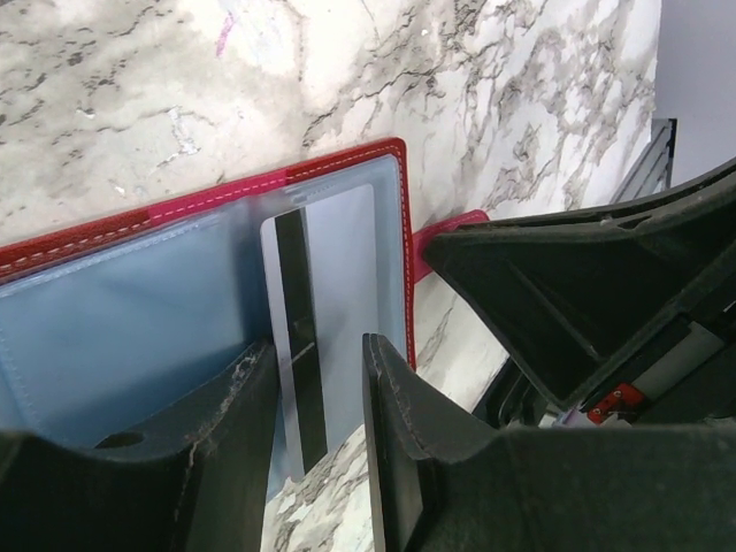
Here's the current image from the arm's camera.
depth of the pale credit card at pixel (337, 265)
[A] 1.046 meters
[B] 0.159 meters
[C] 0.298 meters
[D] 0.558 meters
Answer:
B
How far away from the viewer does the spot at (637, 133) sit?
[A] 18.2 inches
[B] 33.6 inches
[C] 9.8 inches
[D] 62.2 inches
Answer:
A
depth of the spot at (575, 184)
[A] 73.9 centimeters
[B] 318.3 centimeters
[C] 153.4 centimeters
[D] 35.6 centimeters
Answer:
D
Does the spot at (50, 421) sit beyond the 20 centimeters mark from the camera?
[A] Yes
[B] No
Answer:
B
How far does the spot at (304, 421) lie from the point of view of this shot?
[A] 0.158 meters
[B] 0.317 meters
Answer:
A
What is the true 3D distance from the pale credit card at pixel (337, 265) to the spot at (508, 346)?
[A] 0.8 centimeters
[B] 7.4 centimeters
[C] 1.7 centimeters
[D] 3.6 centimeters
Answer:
B
